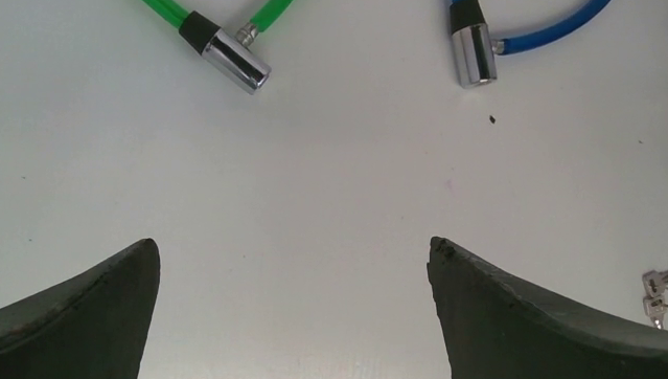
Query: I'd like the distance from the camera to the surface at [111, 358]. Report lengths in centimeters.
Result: 10.6 centimeters.
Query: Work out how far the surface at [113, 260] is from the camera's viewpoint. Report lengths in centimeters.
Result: 11.7 centimeters.
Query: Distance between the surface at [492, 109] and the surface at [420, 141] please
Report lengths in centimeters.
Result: 6.7 centimeters.
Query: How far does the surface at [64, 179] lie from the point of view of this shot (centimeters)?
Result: 25.1 centimeters.
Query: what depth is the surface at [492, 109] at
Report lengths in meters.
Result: 0.349 meters.
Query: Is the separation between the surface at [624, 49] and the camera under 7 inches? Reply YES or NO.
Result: NO.
